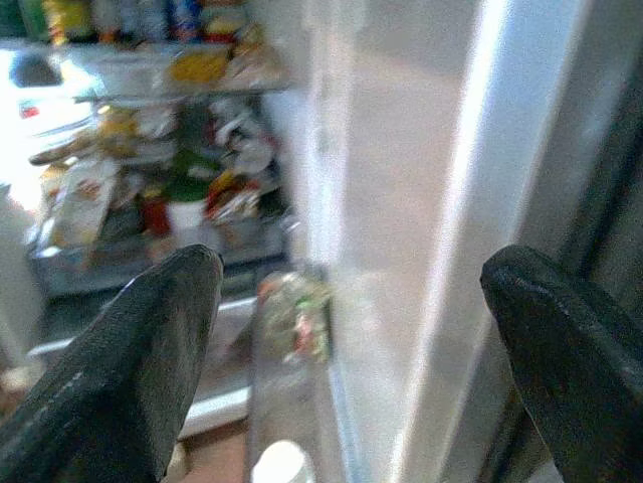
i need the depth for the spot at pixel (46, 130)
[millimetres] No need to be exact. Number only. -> 642
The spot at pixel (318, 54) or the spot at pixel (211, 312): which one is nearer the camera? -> spot at pixel (211, 312)
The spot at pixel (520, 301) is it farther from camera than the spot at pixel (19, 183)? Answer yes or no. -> no
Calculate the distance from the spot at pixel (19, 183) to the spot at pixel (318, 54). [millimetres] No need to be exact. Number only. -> 535
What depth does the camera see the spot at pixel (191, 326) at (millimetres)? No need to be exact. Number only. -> 81
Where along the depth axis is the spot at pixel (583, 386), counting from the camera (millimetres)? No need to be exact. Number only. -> 66
